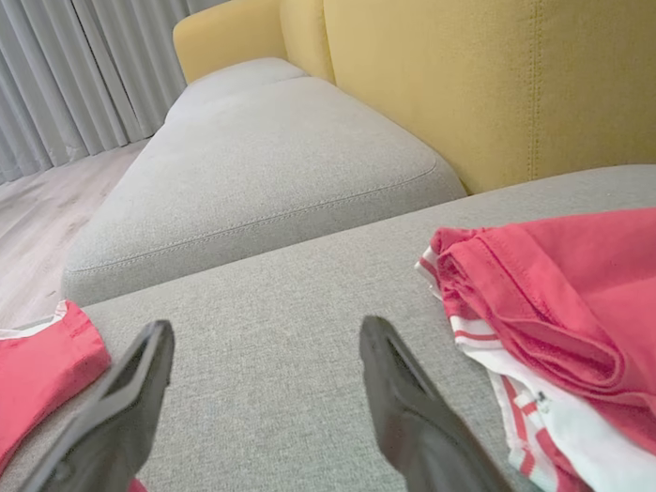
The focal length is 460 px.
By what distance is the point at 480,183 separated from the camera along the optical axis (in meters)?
0.620

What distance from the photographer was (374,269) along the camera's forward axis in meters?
0.319

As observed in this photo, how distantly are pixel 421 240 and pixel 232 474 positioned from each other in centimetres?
22.5

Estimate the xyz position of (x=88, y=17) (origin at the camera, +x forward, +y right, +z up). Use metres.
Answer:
(3.045, -1.591, 1.530)

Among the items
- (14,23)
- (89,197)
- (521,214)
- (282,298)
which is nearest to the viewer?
(282,298)

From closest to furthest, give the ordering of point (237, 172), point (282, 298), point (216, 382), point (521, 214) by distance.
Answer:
point (216, 382)
point (282, 298)
point (521, 214)
point (237, 172)

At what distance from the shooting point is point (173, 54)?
323.9 cm

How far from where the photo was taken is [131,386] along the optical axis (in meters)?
0.080

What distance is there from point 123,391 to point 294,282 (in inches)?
9.72

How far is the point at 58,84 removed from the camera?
10.312 ft

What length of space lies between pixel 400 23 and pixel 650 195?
0.541 meters

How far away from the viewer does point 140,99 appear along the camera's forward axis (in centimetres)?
329.7

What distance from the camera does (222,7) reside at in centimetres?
261.1

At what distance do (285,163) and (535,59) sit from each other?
1.002 feet

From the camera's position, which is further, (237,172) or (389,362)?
(237,172)

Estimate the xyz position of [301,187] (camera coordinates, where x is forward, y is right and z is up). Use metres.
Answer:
(0.597, -0.034, 0.073)

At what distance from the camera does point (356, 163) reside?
24.52 inches

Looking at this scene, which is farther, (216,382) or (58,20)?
(58,20)

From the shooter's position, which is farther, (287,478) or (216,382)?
(216,382)

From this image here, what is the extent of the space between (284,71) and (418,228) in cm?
152.9

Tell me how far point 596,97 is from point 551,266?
0.376 meters

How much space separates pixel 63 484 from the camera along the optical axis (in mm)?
59

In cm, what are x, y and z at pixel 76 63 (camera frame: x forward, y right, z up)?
(312.6, -173.5, 127.2)
